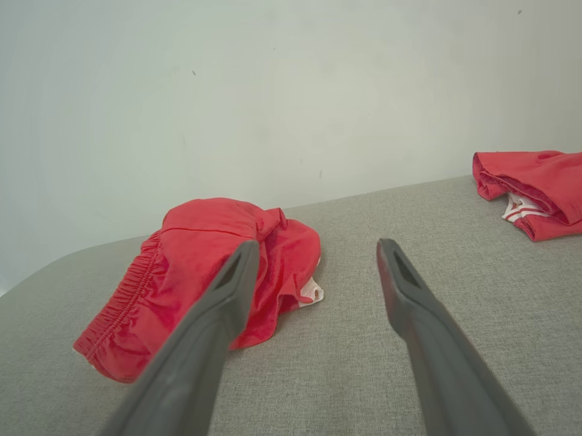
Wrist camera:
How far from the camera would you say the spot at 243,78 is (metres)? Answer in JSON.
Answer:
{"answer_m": 0.59}
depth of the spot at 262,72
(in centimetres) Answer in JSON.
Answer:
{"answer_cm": 57}
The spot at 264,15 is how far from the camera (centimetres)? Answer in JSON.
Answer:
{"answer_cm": 54}
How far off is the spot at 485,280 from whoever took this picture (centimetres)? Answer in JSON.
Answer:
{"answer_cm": 21}
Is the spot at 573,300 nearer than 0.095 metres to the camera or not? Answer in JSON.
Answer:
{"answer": false}
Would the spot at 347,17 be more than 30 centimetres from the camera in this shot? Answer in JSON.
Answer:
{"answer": true}
